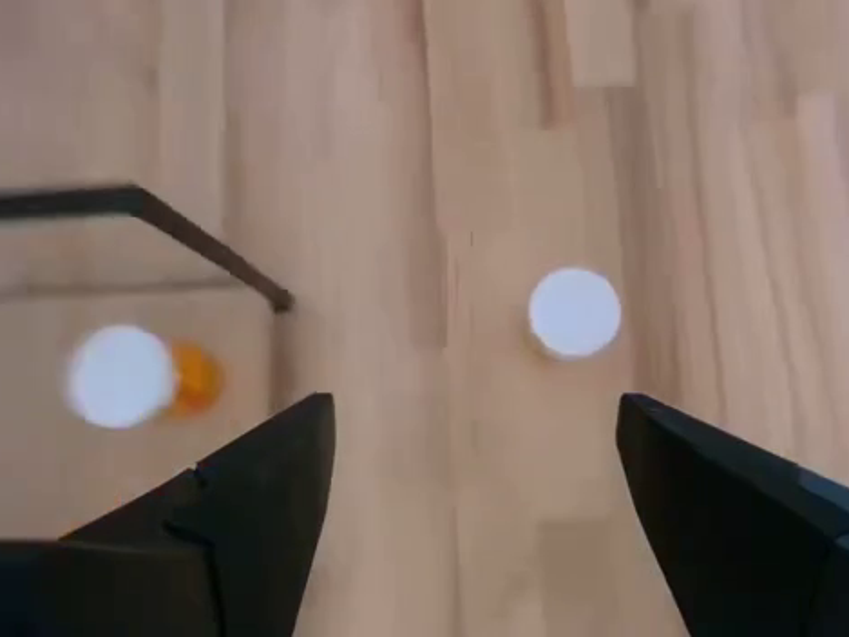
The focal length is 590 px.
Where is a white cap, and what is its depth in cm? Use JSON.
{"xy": [120, 377], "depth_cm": 25.9}
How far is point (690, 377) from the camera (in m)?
0.352
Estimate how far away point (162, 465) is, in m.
0.319
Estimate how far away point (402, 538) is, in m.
0.346
